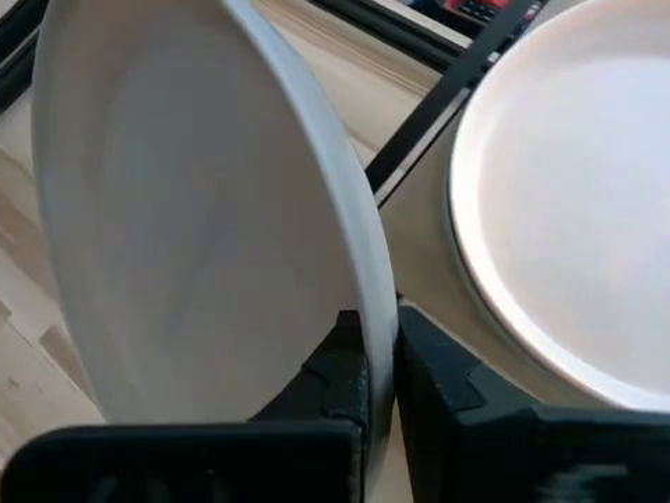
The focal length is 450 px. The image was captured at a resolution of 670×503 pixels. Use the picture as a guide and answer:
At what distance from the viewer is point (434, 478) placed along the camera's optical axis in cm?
6.8

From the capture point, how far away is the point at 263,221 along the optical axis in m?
0.130

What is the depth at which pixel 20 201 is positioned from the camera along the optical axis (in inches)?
17.17

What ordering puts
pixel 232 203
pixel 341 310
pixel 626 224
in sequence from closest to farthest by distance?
pixel 341 310 → pixel 232 203 → pixel 626 224

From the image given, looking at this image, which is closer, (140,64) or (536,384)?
(140,64)

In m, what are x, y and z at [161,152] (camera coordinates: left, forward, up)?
(0.059, 0.155, 0.034)

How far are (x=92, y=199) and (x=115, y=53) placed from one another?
5.9 centimetres

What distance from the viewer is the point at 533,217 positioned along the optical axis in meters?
0.194

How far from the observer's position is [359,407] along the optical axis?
62mm

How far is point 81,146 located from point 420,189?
0.488ft

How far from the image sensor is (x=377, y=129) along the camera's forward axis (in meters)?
0.400

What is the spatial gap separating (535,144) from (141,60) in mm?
163

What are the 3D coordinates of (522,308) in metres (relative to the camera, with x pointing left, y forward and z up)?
(-0.075, 0.179, -0.023)

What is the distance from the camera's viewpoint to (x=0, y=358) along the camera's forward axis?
1.282ft

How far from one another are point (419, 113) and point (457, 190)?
0.037m

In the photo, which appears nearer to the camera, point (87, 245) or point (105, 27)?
point (105, 27)

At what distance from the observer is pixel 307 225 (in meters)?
0.115

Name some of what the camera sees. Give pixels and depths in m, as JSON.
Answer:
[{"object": "pale plate", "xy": [619, 252], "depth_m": 0.178}]
